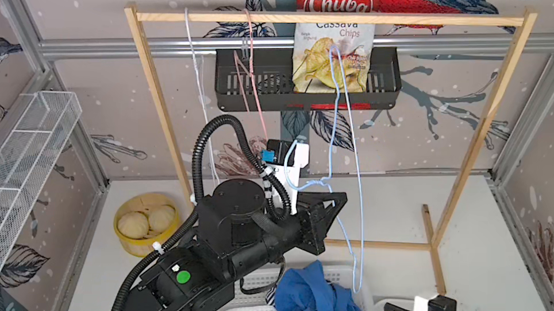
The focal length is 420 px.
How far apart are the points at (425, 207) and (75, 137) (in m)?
0.960
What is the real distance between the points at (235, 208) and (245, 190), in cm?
3.0
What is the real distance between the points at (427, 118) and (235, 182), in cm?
88.5
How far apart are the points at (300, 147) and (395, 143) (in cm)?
78.8
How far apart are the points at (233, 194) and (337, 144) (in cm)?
83.4
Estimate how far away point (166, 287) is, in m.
0.457
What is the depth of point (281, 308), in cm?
87.5
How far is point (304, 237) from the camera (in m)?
0.539
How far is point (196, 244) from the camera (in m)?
0.502
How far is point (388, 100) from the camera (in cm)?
94.3
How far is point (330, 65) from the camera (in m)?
0.896
